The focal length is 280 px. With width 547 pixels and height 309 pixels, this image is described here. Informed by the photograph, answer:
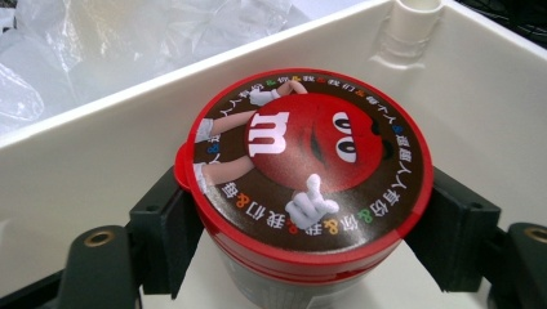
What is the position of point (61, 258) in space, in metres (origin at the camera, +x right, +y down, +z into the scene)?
(-0.079, 0.039, 0.103)

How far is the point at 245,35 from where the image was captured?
0.734 ft

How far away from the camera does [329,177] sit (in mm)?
57

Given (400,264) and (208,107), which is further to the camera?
(400,264)

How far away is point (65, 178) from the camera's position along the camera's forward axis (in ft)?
0.285

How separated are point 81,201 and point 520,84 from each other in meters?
0.156

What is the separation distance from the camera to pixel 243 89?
0.075 meters

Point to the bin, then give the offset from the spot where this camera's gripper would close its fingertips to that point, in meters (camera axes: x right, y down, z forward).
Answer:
(490, 108), offset (0.074, -0.024, -0.007)

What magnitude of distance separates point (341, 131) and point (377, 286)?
0.093 metres

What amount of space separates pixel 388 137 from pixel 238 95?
0.039 m

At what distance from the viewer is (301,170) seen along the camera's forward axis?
0.190 ft

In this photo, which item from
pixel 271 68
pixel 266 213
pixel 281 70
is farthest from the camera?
pixel 271 68

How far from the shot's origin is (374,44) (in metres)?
0.119

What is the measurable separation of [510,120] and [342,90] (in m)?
0.074

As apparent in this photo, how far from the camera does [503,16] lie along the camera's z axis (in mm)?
1417

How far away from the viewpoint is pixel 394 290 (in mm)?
123

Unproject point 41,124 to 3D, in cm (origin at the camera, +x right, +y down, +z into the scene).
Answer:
(-6.2, -0.8, 7.5)

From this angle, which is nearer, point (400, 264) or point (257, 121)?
point (257, 121)

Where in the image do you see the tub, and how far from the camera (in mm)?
(310, 147), 61 mm
